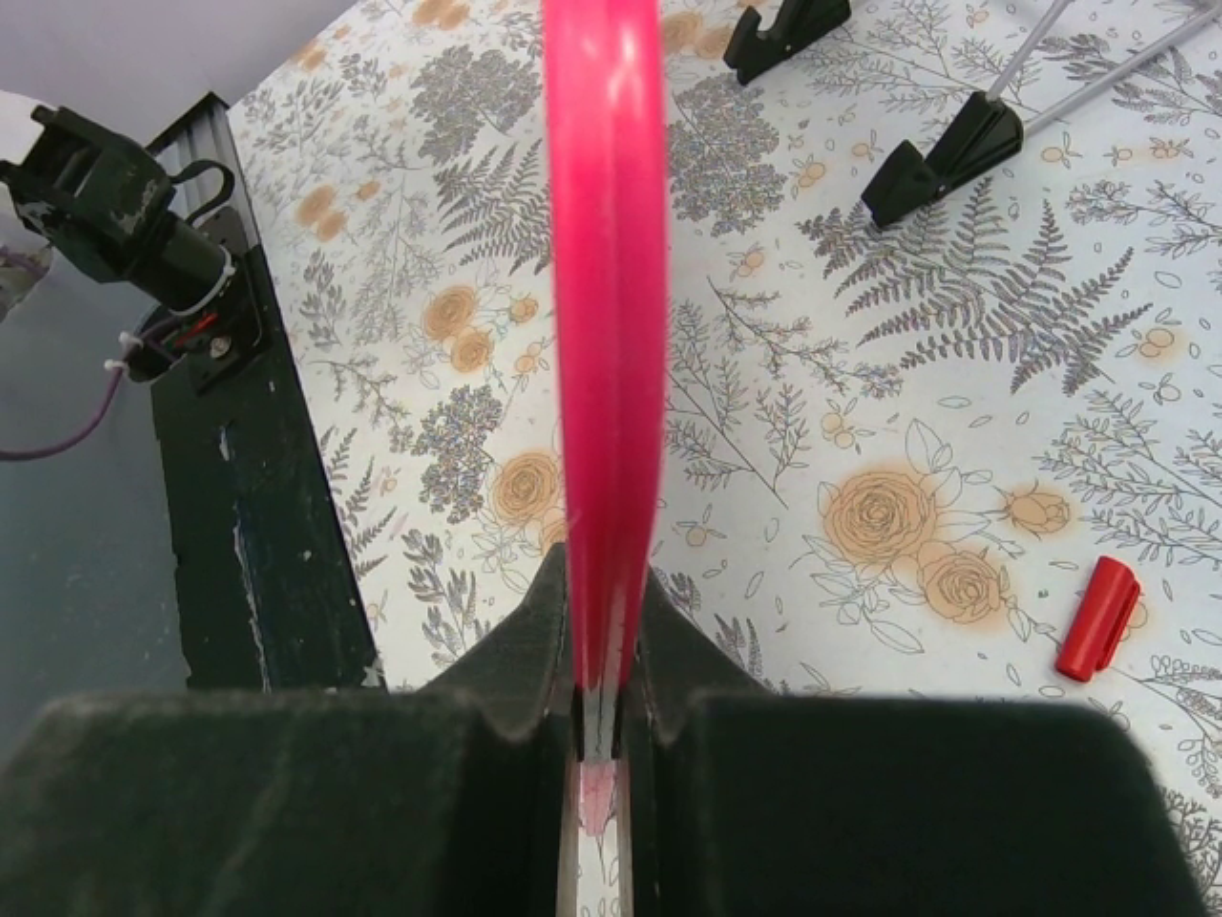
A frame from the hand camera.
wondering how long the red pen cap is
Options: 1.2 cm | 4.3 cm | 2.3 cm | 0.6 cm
4.3 cm
